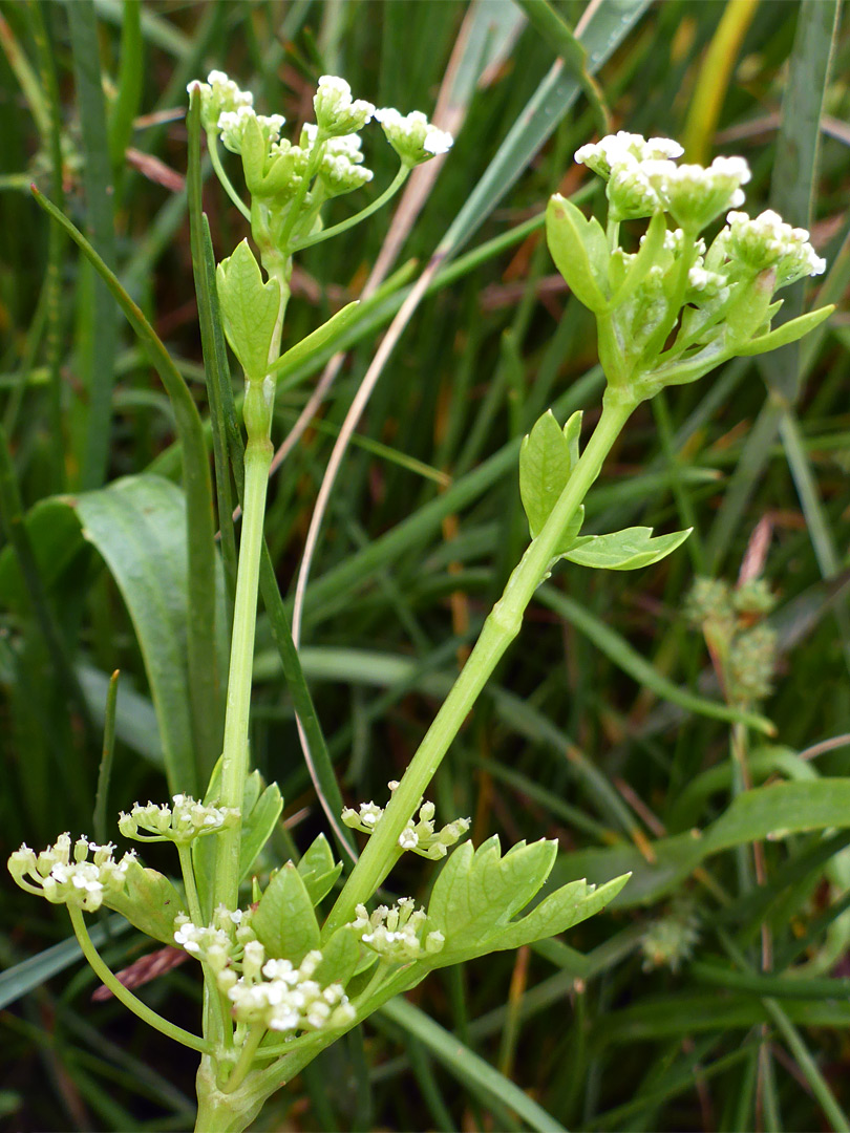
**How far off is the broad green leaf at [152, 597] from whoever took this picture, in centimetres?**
It's roughly 21.0 cm from the lens.

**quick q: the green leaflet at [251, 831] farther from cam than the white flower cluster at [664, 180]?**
Yes.

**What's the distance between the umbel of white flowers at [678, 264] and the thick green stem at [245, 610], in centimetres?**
Around 5.7 cm.

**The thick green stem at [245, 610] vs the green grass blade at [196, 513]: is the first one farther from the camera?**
No.

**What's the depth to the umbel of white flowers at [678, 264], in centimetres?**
Around 13.8 cm.

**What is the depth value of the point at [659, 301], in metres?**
0.144 m from the camera.

